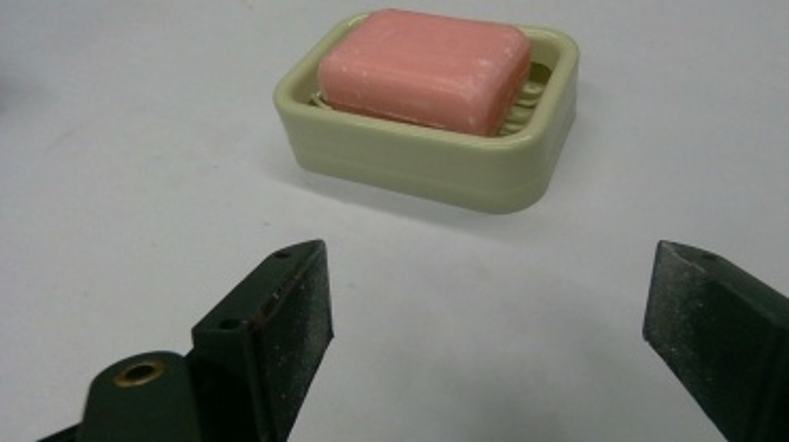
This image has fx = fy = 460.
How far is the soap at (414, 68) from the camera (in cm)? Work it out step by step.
Real span ≈ 8.0 cm
Edges: (326, 56), (522, 84)
Apparent span = √((522 - 326)² + (84 - 56)²) = 198 px
Distance = focal length × real span / apparent span = 460 × 8.0 / 198 = 18.6 cm
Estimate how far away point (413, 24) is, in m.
0.195
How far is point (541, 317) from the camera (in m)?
0.161
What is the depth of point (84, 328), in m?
0.178
